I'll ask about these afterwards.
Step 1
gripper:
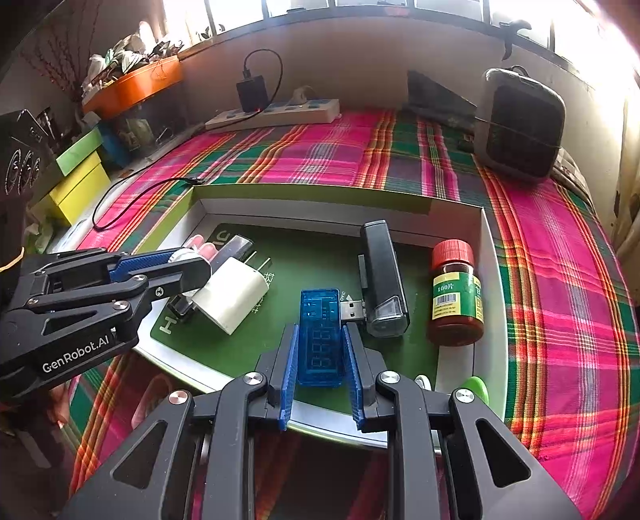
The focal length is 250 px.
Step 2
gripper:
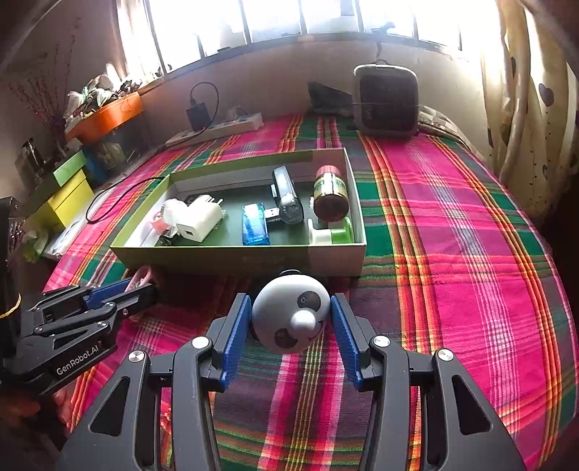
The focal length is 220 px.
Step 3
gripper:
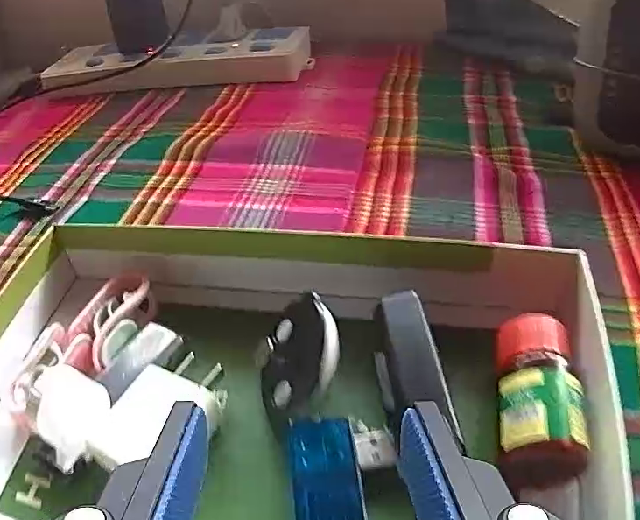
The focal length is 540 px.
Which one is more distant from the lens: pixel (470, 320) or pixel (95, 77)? pixel (95, 77)
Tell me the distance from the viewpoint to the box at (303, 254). 22.2 cm
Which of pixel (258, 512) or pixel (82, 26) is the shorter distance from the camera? pixel (258, 512)
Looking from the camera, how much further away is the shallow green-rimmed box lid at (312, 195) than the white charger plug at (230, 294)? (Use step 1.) 4.0 cm
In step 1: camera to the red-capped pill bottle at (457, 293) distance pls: 10.8 cm
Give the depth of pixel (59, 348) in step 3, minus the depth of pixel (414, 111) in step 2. -7.9 cm
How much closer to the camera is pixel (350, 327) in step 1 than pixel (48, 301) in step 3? 12.2 cm
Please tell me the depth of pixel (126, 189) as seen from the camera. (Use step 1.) 32.5 cm
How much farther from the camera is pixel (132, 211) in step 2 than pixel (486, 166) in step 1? 5.8 cm
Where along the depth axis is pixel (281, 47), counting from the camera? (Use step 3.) 42.2 cm
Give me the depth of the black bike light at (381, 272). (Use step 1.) 12.5 cm
